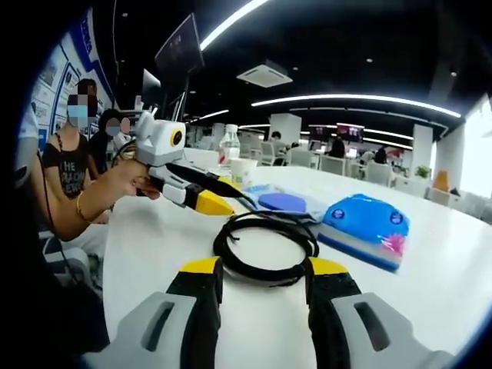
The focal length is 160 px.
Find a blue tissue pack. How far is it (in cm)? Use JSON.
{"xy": [364, 227], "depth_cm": 18.0}
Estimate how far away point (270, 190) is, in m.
0.406
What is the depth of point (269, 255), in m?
0.184
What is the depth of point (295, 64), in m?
2.494
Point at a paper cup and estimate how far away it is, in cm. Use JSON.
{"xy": [241, 167], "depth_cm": 40.9}
